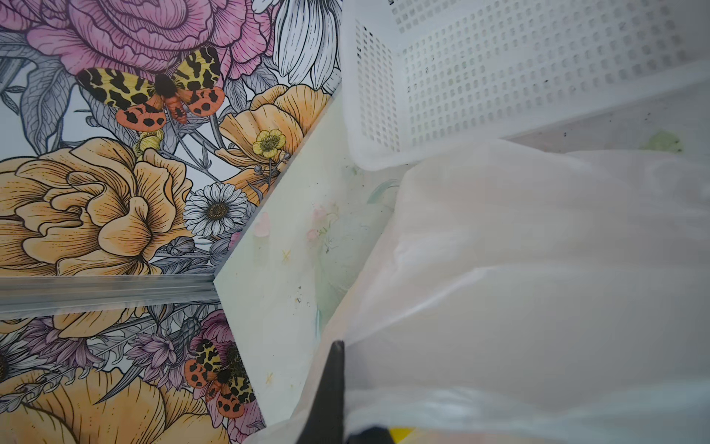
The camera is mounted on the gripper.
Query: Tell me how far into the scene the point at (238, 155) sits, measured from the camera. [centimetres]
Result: About 45.8 cm.
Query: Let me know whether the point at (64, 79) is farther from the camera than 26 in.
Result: No.
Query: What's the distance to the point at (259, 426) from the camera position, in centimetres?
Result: About 46.7 cm.
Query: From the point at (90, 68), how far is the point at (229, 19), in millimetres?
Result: About 168 mm.
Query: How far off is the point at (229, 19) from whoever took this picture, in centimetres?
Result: About 32.8 cm.
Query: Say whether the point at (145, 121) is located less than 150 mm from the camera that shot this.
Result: No.
